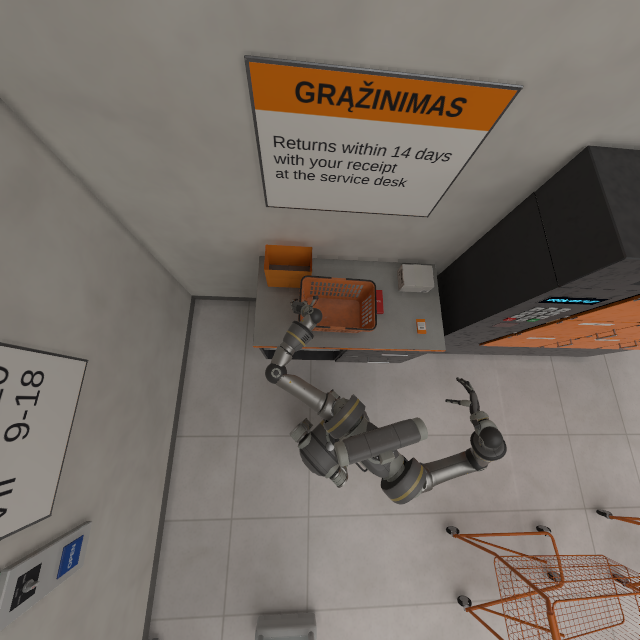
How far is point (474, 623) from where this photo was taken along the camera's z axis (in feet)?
6.937

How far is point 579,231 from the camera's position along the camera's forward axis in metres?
1.042

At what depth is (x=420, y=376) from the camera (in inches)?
102.73

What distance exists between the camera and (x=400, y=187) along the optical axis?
122.6 centimetres

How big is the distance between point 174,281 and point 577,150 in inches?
94.76

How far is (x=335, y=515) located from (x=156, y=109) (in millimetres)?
2697

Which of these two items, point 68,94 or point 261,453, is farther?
point 261,453

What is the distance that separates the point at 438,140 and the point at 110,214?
1.547m

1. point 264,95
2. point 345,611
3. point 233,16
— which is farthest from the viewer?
point 345,611

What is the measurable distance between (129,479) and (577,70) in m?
2.636

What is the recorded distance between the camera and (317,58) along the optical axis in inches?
30.45

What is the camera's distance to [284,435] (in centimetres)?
236.1

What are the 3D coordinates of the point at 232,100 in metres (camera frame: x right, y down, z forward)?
(-0.278, -0.697, 0.883)

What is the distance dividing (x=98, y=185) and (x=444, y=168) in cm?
149.3

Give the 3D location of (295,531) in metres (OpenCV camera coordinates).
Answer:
(-0.192, 1.655, 2.176)

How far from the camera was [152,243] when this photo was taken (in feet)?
5.553

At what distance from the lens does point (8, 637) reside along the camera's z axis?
0.958 meters

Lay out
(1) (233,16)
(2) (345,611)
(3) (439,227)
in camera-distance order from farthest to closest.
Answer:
(2) (345,611) → (3) (439,227) → (1) (233,16)

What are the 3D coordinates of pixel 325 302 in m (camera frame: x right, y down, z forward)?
(0.035, -0.111, 1.766)

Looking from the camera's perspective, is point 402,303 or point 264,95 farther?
point 402,303

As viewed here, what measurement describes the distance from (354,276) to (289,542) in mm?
2086

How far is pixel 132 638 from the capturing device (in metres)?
1.729
